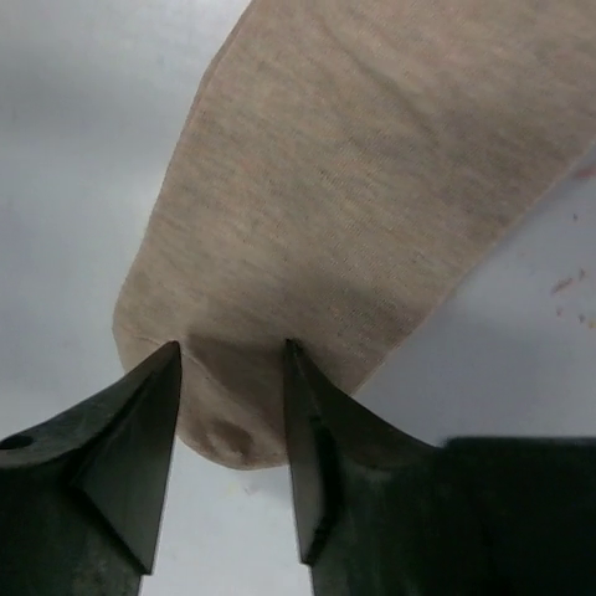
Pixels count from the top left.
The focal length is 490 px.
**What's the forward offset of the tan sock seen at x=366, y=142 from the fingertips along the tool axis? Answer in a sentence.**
The remaining forward travel before the fingers are even with the tan sock seen at x=366, y=142 is 0.9 in.

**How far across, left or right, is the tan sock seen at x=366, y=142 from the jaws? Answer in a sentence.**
The side-to-side move that centers the gripper on the tan sock seen at x=366, y=142 is 1.3 in right.

